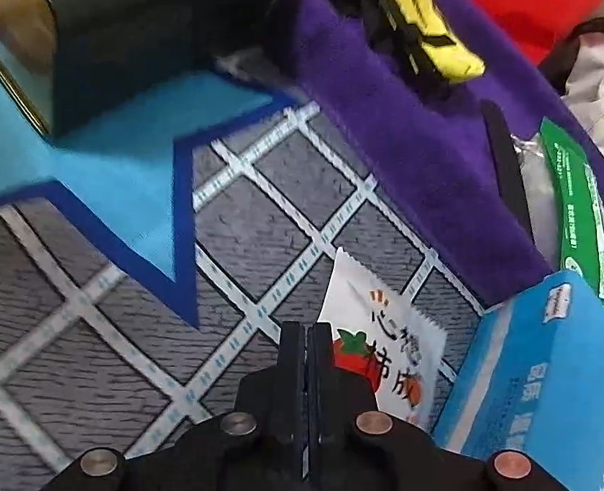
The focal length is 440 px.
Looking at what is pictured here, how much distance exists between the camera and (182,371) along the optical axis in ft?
0.412

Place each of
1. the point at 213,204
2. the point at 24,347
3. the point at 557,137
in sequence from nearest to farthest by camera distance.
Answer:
the point at 24,347 → the point at 213,204 → the point at 557,137

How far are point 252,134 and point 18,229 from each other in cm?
9.9

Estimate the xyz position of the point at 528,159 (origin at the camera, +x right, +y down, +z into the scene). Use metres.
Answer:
(0.146, -0.054, 0.254)

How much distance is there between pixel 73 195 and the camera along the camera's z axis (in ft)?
0.431

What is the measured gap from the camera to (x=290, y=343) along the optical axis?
0.111 meters

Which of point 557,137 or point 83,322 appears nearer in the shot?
point 83,322

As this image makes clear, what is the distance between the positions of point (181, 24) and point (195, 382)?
4.70 inches

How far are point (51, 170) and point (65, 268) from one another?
0.036m

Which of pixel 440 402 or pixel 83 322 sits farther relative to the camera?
pixel 440 402

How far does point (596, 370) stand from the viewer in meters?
0.127

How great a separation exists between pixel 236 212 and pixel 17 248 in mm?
77

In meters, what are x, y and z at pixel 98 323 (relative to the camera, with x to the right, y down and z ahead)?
(-0.060, 0.024, 0.119)

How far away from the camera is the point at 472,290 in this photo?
0.640ft

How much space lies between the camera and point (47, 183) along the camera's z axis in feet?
0.420

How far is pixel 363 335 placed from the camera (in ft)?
0.525

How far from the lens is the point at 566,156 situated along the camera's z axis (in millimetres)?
246

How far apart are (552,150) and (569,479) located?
21.0 cm

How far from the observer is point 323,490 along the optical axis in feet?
0.227

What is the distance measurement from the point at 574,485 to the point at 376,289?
0.105 meters

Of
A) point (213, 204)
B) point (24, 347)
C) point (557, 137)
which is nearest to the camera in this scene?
point (24, 347)

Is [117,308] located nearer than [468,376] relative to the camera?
Yes

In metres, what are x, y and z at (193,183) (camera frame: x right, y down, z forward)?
(-0.039, -0.022, 0.154)
